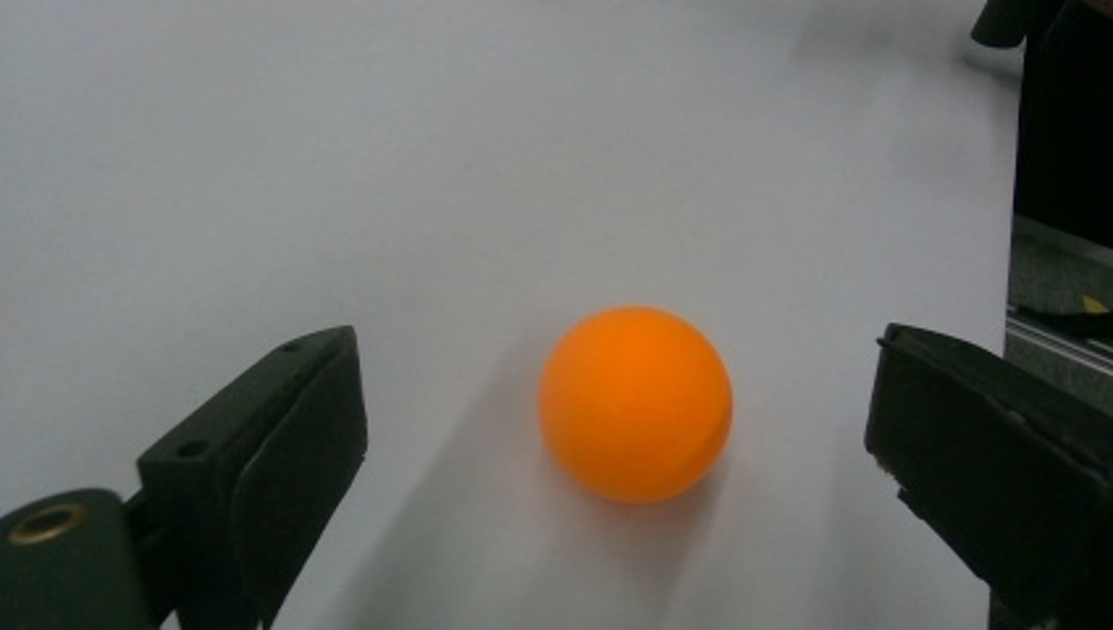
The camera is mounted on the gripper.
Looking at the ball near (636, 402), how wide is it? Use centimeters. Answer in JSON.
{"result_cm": 3.9}

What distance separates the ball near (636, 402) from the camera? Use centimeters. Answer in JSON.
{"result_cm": 10.5}

